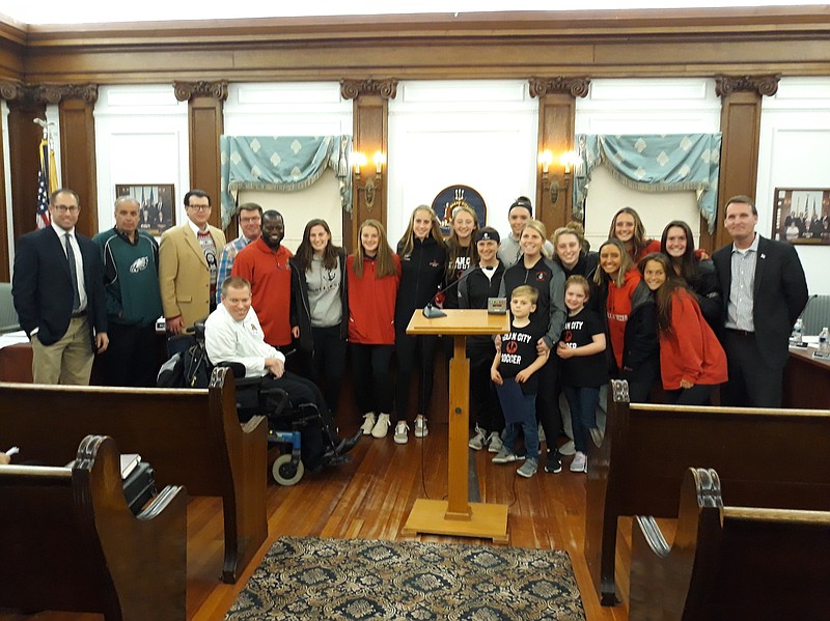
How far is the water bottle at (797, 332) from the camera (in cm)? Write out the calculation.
Edges: (799, 318), (798, 347)
Real span: about 21.9 cm
Span in the image = sqrt((799 - 798)^2 + (347 - 318)^2) = 29 px
Focal length: about 640 px
Distance = focal length * real span / span in the image = 640 * 21.9 / 29 = 483.3 cm
